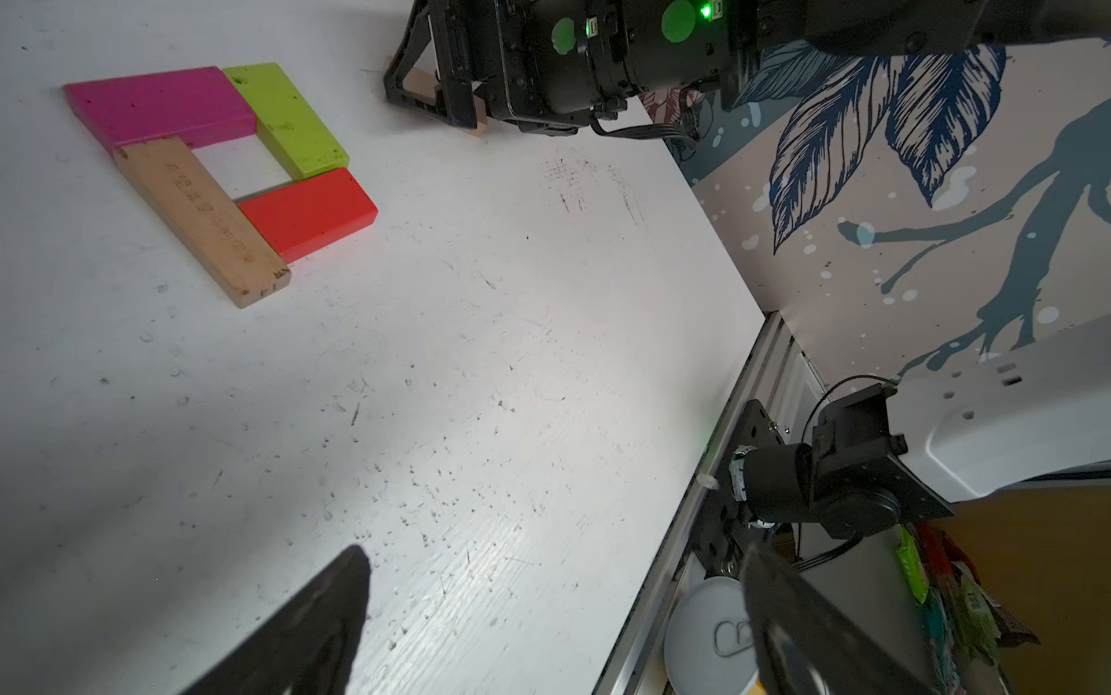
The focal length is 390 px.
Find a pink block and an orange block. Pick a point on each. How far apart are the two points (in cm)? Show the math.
Pink block: pixel (191, 105), depth ~ 18.8 cm
Orange block: pixel (310, 213), depth ~ 20.6 cm
Offset in the image plane ~ 6.4 cm
Depth offset = 20.6 - 18.8 = 1.8 cm
Total distance = sqrt(offset in the image plane**2 + depth offset**2) = sqrt(6.4**2 + 1.8**2) = 6.6 cm
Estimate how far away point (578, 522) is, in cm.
26.5
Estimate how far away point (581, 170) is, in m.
0.393
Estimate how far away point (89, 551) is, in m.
0.139
